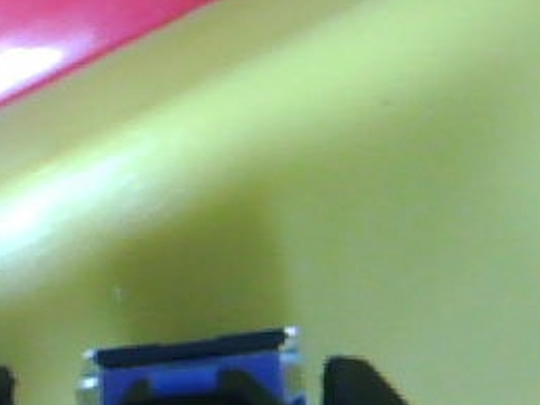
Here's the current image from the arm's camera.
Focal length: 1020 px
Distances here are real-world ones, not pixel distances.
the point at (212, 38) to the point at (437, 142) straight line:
4 centimetres
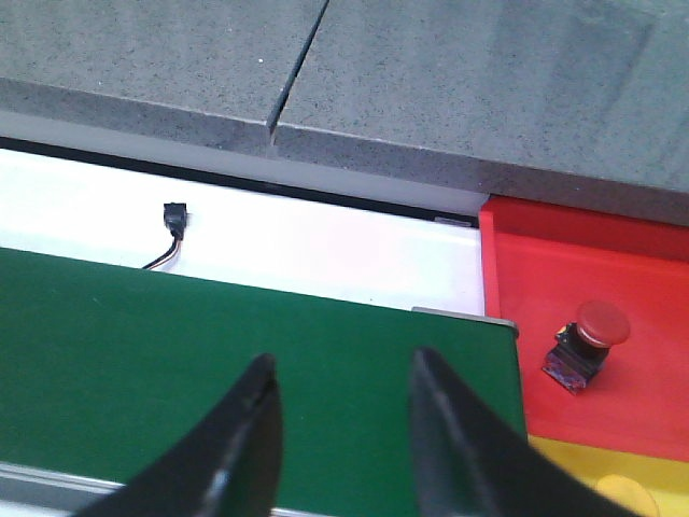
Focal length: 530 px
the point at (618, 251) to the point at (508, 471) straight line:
54 centimetres
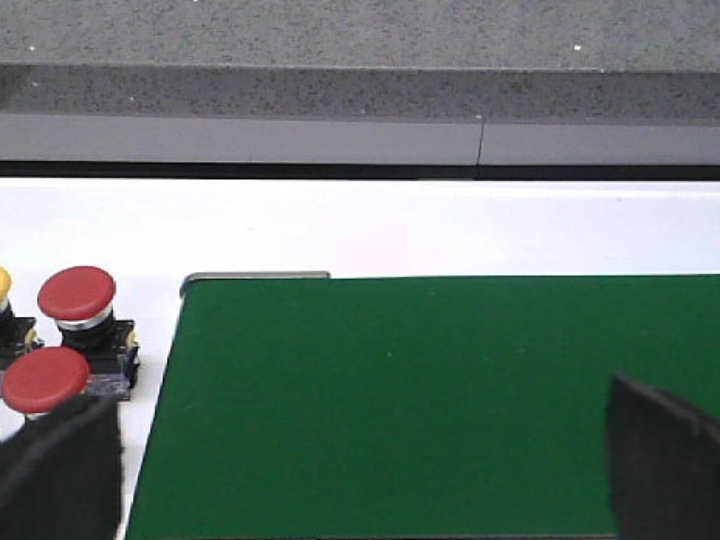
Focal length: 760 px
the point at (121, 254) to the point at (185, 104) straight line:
12 centimetres
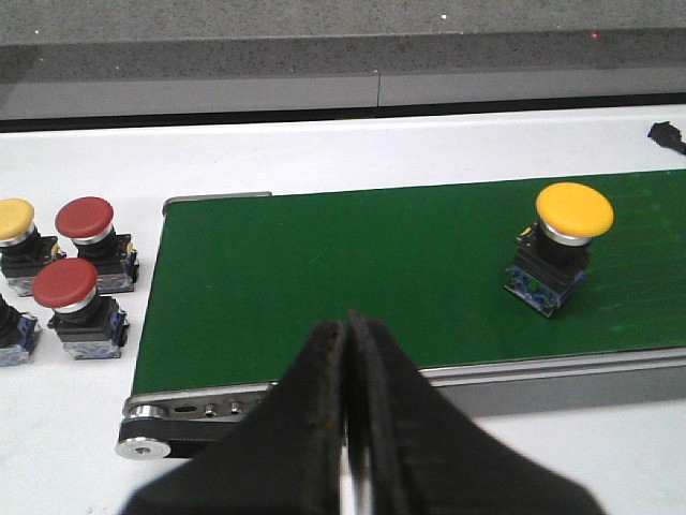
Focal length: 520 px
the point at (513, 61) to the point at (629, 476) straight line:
39 centimetres
